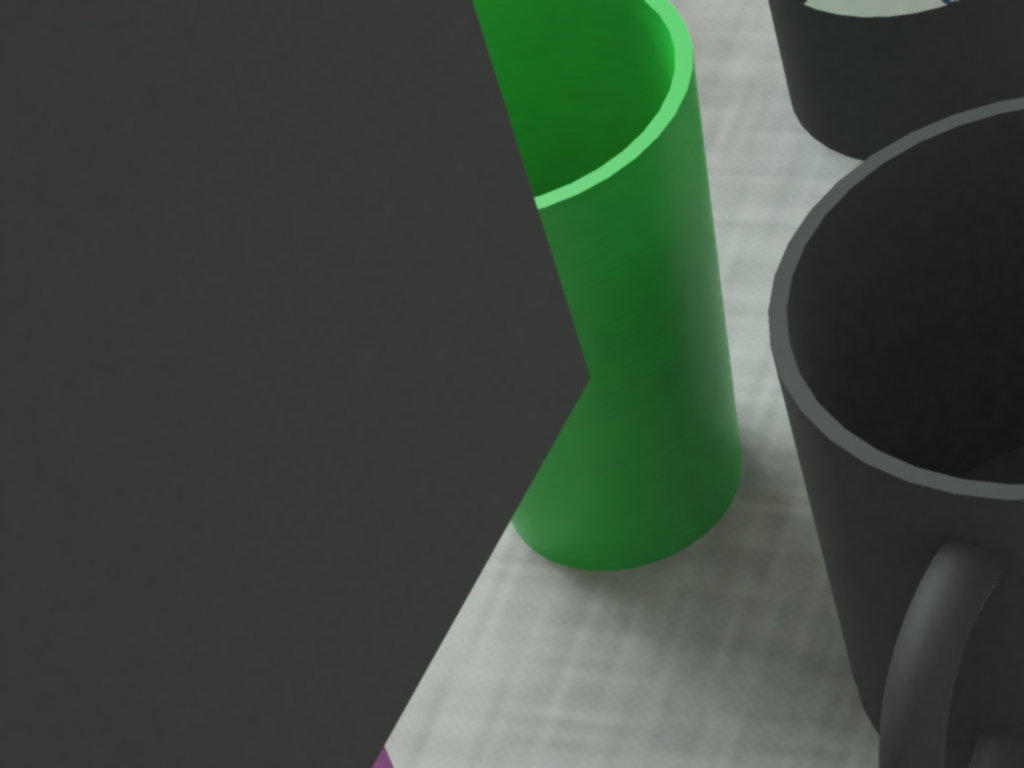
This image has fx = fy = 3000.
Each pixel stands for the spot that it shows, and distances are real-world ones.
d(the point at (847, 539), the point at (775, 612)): 7 cm
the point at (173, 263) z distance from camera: 31 cm
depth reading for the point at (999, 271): 52 cm
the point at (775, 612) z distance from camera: 55 cm
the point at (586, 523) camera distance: 55 cm
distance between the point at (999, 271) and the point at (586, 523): 9 cm
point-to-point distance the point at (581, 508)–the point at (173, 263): 25 cm
